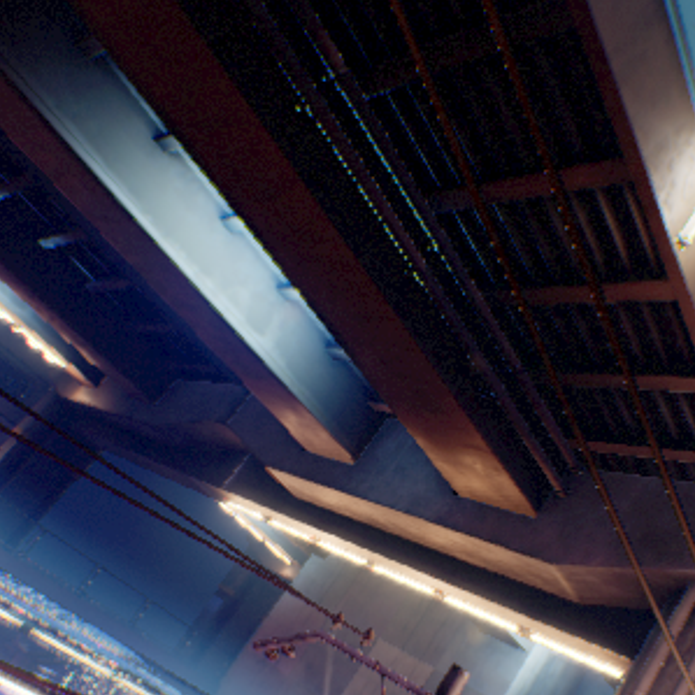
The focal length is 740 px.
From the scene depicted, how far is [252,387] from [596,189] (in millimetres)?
10435

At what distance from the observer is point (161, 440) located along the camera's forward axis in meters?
26.4

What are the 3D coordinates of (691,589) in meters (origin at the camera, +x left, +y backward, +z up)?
(-5.37, -10.73, -3.76)

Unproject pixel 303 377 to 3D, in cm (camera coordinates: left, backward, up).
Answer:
(91, -1652, -79)

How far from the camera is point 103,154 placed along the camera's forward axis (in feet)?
45.5

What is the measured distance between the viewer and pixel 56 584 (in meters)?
25.2

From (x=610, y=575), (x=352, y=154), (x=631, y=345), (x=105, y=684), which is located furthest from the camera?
(x=105, y=684)

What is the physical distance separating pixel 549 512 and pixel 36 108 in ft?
35.7

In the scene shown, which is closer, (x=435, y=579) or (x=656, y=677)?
(x=656, y=677)

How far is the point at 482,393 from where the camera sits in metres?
12.1

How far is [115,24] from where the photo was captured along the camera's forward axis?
989 cm

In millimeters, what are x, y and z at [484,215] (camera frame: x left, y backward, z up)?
(-542, -3002, 480)

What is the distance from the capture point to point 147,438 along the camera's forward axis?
27816mm

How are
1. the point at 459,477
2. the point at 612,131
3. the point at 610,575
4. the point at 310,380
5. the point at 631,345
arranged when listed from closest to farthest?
the point at 612,131 < the point at 631,345 < the point at 610,575 < the point at 459,477 < the point at 310,380

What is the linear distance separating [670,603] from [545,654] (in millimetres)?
13374

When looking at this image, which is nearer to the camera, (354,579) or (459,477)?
(459,477)

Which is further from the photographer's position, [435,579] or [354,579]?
[354,579]

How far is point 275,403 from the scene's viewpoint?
17.7 m

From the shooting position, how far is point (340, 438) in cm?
1722

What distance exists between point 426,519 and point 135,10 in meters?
9.77

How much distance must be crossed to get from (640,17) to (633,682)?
8.75m

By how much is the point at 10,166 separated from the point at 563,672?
22768 mm

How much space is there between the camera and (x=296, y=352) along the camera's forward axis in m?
16.4
